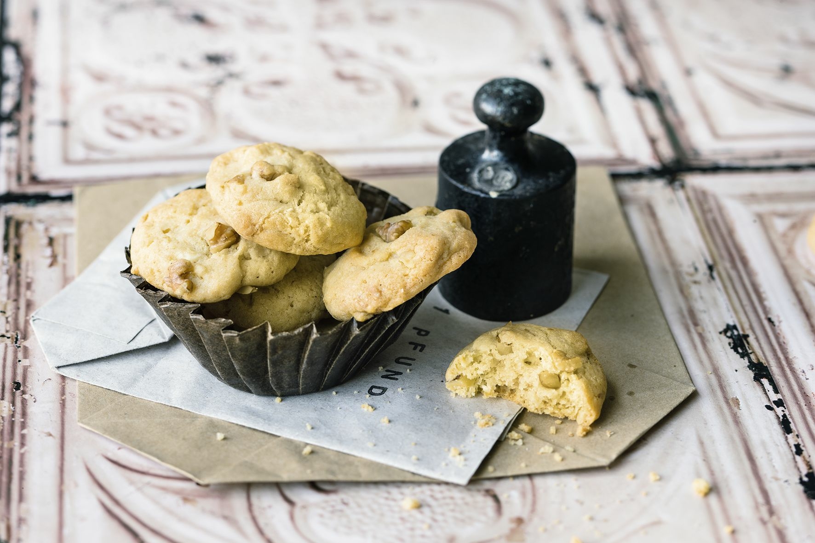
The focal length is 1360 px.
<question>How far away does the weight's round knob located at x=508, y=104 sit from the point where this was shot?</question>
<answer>51.6 centimeters</answer>
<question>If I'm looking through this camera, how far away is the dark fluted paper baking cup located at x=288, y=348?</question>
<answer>48.3 centimeters</answer>
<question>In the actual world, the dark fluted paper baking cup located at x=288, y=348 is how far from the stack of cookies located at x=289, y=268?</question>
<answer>3.1 centimeters</answer>
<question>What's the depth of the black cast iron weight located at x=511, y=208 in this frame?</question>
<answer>52.8 centimeters</answer>
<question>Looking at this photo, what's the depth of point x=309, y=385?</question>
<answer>50.6 centimeters</answer>
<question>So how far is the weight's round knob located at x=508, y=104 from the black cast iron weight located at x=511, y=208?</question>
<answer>4.0 centimeters</answer>
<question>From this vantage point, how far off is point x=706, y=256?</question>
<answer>60.5 centimeters</answer>
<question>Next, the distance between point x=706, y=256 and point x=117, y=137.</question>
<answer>30.3 centimeters</answer>
